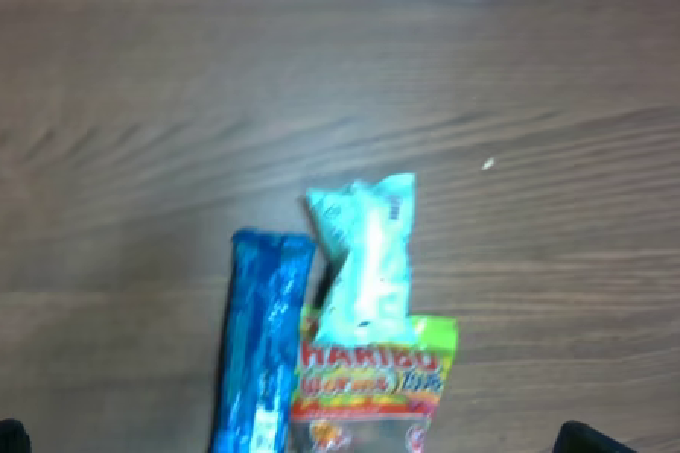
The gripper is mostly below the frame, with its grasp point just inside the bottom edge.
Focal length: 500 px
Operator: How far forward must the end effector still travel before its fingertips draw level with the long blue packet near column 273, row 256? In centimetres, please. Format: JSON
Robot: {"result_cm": 26.3}
